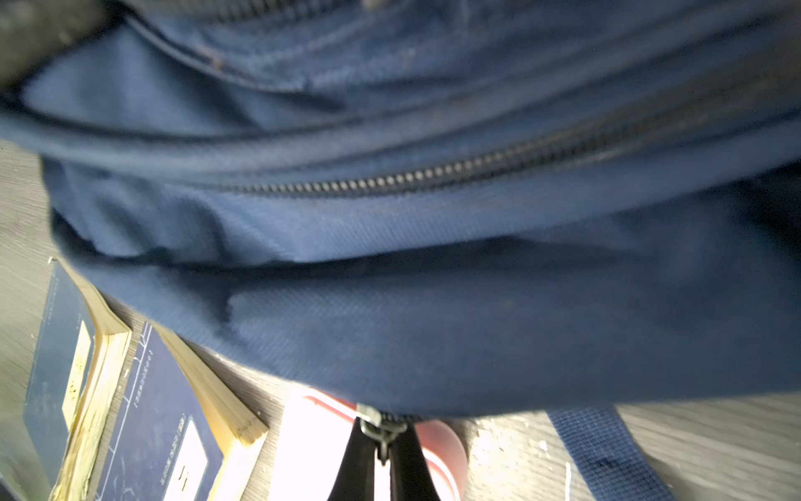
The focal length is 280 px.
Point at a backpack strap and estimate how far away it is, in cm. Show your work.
Pixel: (615, 470)
Endpoints: (583, 475), (634, 441)
Size in pixels = sqrt((634 - 583)^2 + (475 - 441)^2) = 61 px
Real size ≈ 2.3 cm
Depth = focal length * real size / size in pixels = 280 * 2.3 / 61 = 10.6 cm
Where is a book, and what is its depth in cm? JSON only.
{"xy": [187, 437], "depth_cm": 18.1}
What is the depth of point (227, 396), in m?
0.19
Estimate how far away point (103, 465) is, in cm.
24.3
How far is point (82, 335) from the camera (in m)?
0.24
